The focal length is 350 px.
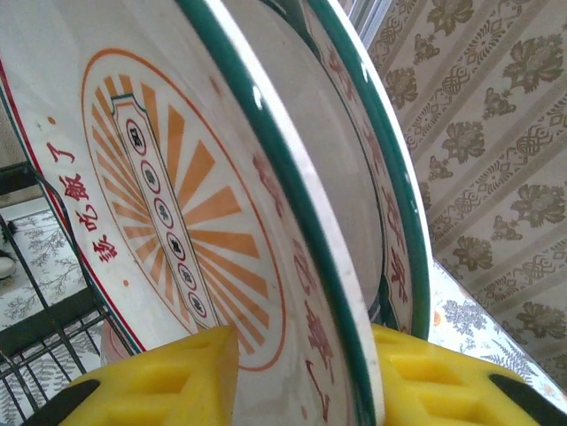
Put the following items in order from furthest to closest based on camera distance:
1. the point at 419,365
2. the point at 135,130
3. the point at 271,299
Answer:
the point at 135,130 > the point at 271,299 > the point at 419,365

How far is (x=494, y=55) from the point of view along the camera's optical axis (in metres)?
0.470

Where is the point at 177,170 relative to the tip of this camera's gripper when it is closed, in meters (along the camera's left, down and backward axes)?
(0.039, -0.049, -0.023)

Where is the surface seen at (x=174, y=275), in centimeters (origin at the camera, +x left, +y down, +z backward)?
(5.2, 2.9, -16.0)

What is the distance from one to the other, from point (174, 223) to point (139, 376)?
0.248 ft

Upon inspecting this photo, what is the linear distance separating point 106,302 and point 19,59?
12.6 cm

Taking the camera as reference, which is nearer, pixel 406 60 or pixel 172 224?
pixel 172 224

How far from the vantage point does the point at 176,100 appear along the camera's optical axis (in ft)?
0.319

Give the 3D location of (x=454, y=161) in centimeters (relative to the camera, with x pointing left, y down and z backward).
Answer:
(-27.6, -8.6, -56.2)

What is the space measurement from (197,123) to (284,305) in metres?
0.056

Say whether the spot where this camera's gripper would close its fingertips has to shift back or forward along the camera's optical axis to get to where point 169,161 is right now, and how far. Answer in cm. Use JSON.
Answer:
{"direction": "forward", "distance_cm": 2.5}

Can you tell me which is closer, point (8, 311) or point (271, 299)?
point (271, 299)

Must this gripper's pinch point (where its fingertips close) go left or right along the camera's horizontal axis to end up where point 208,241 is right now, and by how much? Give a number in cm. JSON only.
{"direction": "left", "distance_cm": 2.9}

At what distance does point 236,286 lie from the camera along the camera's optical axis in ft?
0.389

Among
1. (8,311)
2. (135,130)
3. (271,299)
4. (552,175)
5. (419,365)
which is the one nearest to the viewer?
(419,365)

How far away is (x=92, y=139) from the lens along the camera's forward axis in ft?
0.509

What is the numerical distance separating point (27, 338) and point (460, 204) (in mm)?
608

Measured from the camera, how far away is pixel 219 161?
3.78 inches

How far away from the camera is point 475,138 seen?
0.526 metres

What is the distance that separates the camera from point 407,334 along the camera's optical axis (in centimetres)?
8.8

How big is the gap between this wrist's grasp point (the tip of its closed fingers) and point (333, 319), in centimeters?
4.4

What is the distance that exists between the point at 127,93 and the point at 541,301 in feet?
2.104

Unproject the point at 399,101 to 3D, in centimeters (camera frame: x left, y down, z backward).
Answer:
(-19.6, -19.5, -60.0)

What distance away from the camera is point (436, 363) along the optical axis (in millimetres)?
70

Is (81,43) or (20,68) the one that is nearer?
(81,43)

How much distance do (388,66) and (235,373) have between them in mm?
610

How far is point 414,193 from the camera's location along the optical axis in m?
0.073
